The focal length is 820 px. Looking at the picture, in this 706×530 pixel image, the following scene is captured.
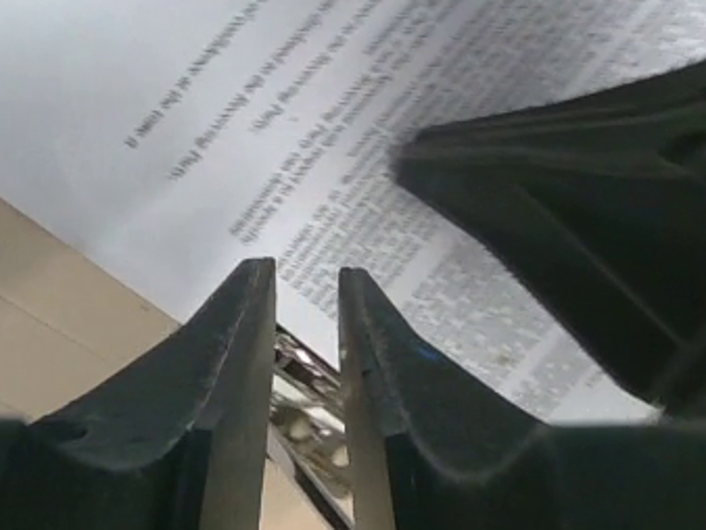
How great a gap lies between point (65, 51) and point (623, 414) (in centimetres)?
25.6

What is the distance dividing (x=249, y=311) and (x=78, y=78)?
0.241 ft

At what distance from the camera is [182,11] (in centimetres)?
16.4

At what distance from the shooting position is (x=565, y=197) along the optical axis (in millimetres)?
179

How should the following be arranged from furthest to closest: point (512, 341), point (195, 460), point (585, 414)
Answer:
point (585, 414) > point (512, 341) > point (195, 460)

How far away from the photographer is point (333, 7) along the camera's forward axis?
7.17 inches

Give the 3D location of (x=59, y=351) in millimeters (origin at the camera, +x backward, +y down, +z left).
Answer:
(-185, 20, 67)

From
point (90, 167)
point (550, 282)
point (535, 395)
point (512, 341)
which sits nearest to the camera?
point (90, 167)

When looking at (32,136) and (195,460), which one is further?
(32,136)

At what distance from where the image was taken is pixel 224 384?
0.295 ft

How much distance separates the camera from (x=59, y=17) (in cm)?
15.2

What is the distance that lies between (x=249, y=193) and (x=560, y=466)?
6.49 inches

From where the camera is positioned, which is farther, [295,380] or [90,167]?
[295,380]

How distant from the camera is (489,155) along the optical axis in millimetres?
183

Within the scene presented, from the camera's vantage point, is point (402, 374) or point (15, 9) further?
point (15, 9)

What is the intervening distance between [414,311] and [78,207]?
0.350ft

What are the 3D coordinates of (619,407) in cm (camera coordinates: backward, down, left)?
(-32.6, 5.4, -10.2)

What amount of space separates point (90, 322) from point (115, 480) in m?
0.152

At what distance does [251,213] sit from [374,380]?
109mm

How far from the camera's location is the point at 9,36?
148mm

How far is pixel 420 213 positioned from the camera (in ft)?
0.740

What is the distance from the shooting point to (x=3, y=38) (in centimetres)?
14.8

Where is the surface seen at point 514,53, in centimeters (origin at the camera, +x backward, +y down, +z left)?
(-21.8, -5.7, -4.3)
